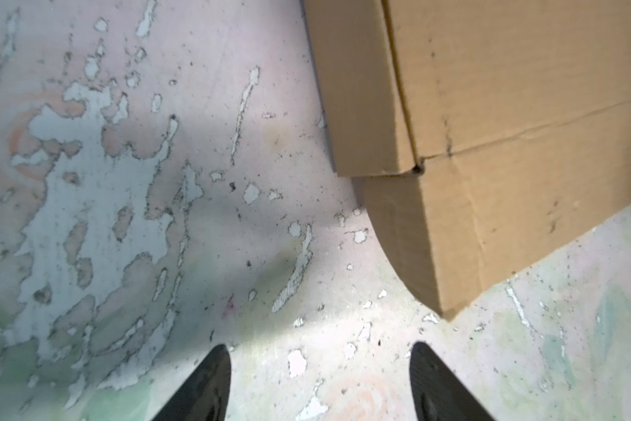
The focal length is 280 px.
**Question:** Straight-line distance, gripper fingertips to the cardboard near (483, 30)? (Unit: m) Roughly is fine.
**Answer:** approximately 0.12 meters

